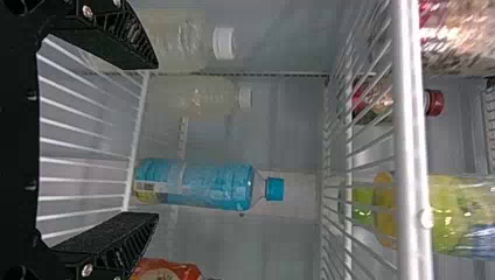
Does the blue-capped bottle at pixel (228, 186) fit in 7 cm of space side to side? yes
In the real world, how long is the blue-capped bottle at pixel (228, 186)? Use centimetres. about 19.5 cm
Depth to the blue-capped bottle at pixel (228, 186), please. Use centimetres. about 31.7 cm
